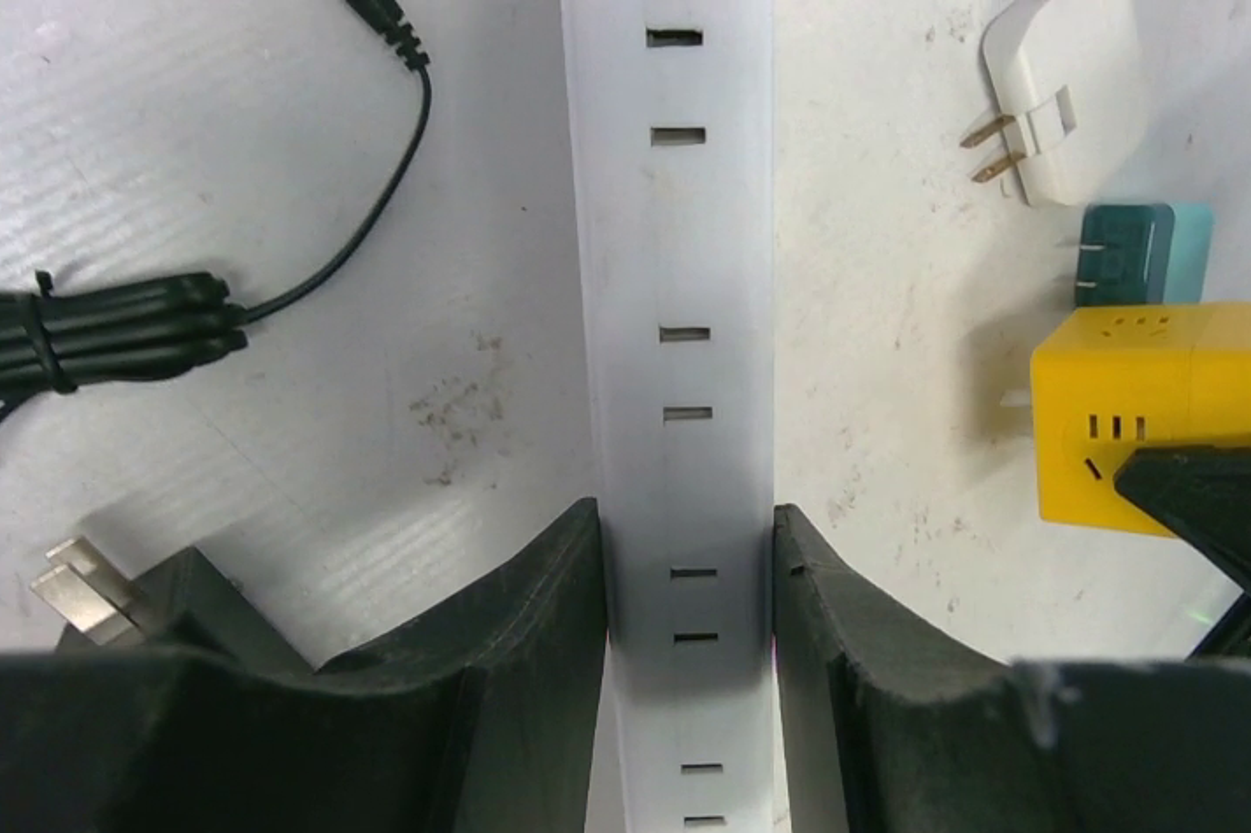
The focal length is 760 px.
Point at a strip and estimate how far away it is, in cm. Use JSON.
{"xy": [685, 353], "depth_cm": 12.0}
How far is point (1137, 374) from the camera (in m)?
0.217
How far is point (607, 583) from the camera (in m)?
0.132
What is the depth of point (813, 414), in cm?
23.6
